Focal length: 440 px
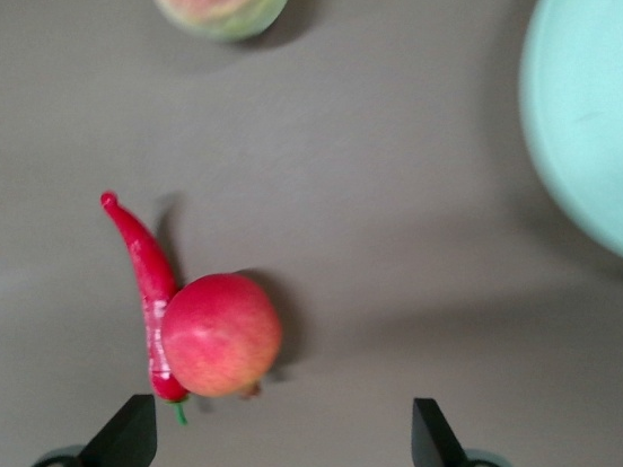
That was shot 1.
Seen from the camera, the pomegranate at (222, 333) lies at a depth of 255 millimeters.
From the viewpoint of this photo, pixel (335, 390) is 318 millimeters away.
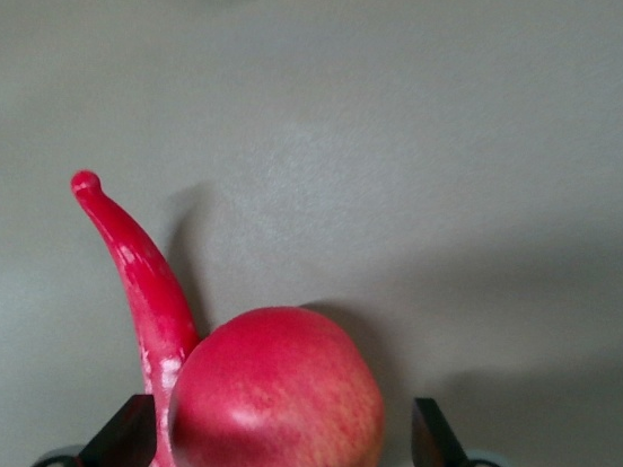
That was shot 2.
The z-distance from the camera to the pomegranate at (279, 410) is 126 millimeters.
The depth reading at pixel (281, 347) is 137 millimeters.
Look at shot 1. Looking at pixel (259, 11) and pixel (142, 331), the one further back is pixel (142, 331).
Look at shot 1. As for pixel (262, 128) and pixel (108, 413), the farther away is pixel (108, 413).
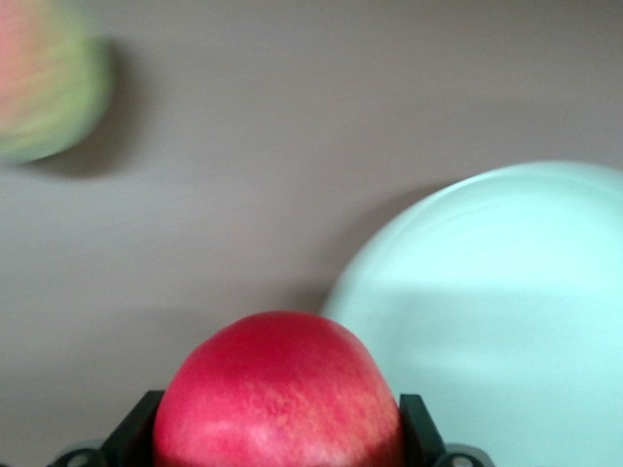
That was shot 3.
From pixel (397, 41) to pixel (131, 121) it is 149 millimeters.
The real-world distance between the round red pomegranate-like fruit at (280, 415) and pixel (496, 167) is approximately 191 millimeters.
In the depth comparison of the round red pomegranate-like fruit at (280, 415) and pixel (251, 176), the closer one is the round red pomegranate-like fruit at (280, 415).
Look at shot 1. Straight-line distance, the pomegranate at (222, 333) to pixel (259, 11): 187 millimeters.
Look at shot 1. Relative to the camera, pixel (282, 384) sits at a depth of 327 millimeters.
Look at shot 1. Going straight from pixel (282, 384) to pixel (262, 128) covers 188 millimeters.
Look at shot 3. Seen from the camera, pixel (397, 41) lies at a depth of 241 millimeters.
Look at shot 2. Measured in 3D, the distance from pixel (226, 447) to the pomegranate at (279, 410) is 19 millimeters.
